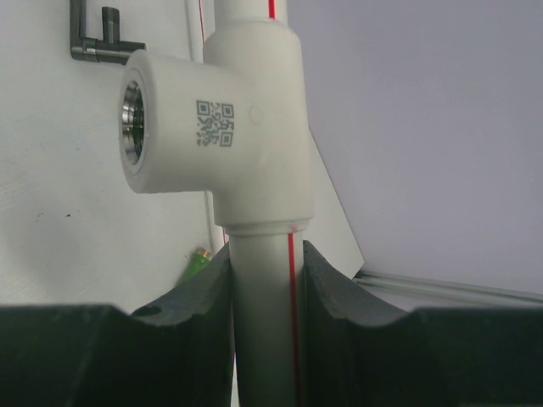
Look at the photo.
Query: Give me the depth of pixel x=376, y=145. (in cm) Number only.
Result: 60.8
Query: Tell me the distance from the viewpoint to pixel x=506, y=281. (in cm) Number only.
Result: 58.5
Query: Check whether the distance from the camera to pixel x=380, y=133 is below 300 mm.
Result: No
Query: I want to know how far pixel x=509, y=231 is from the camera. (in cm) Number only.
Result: 53.4
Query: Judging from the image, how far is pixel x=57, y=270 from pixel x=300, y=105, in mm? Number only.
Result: 401
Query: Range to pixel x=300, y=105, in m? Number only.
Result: 0.111
